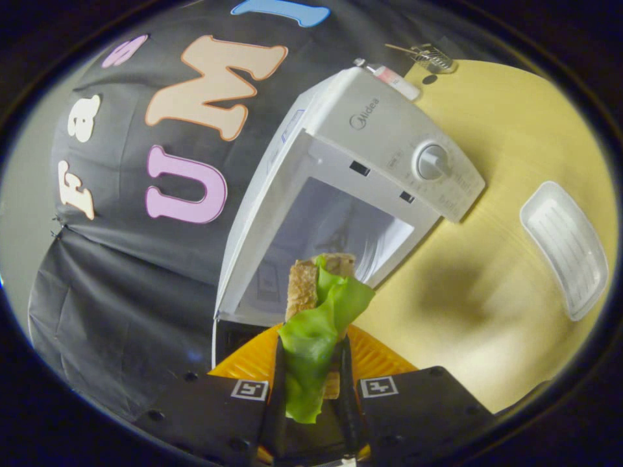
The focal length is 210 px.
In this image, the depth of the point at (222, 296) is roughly 29.1 cm.
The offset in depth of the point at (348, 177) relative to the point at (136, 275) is -43.4 cm.
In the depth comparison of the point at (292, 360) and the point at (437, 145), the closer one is the point at (292, 360).
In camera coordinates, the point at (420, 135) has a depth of 15.2 cm.
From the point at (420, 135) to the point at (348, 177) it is 8.9 cm.
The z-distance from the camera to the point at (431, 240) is 29.3 cm.
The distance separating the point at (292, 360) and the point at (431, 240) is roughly 29.6 cm.
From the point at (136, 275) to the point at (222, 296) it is 71.0 cm.
